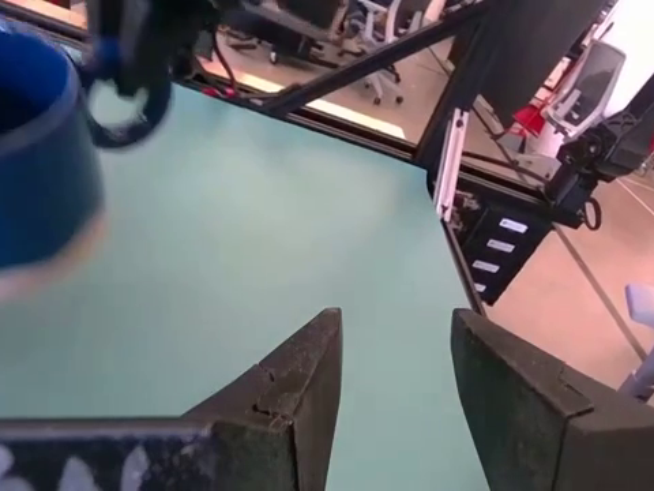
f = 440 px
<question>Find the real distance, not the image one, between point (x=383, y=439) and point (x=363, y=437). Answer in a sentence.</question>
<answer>The real-world distance between point (x=383, y=439) and point (x=363, y=437) is approximately 1.4 centimetres.</answer>
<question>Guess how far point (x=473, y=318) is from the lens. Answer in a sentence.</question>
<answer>Measured from the camera, point (x=473, y=318) is 9.5 centimetres away.</answer>
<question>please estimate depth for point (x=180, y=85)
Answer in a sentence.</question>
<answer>Point (x=180, y=85) lies at roughly 57.2 centimetres from the camera.</answer>
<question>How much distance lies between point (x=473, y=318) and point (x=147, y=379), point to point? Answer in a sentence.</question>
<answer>Measured point to point, point (x=473, y=318) and point (x=147, y=379) are 21.9 centimetres apart.</answer>
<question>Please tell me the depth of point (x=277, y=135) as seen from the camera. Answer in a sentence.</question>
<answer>The scene depth at point (x=277, y=135) is 55.5 centimetres.</answer>
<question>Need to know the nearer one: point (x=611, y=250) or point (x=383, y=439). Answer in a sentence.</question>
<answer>Checking point (x=611, y=250) against point (x=383, y=439), the one with less depth is point (x=383, y=439).</answer>
